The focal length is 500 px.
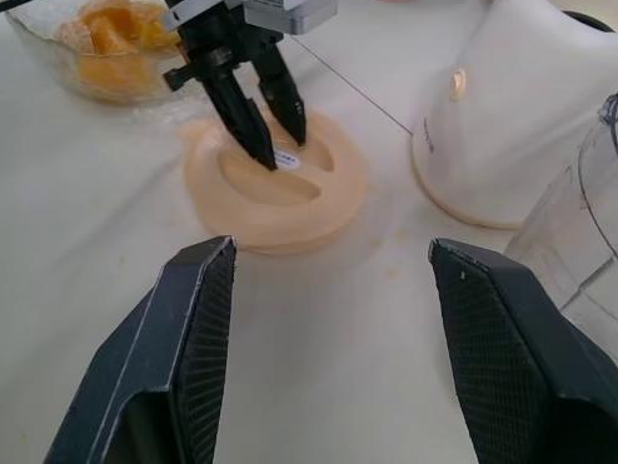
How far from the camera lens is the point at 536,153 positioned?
0.318m

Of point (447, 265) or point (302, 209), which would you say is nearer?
point (447, 265)

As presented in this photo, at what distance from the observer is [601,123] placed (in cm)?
18.1

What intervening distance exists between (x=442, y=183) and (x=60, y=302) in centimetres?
26.8

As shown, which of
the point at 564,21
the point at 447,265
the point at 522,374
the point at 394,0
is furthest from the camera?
the point at 394,0

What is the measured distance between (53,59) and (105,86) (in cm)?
4.1

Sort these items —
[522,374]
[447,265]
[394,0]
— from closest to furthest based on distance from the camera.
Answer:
1. [522,374]
2. [447,265]
3. [394,0]

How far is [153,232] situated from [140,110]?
118 millimetres

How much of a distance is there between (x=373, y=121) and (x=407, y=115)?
0.035 m

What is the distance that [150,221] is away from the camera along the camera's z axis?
32.5 centimetres

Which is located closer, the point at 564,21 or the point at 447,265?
the point at 447,265

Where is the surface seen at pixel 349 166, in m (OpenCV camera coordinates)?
(0.030, -0.048, 0.364)

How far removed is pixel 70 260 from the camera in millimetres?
297

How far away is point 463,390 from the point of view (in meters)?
0.088

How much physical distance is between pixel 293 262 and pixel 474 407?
0.250 metres

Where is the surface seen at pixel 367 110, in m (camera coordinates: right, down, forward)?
(0.051, -0.107, 0.437)

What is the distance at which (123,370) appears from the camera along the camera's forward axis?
0.061m

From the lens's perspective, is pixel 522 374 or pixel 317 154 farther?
pixel 317 154

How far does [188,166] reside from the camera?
1.104ft

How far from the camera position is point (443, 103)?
1.151 ft

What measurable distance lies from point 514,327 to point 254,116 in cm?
26.5

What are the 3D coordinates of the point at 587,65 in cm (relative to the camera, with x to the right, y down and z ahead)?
(15.3, -9.2, 27.5)

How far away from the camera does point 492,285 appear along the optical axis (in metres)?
0.075
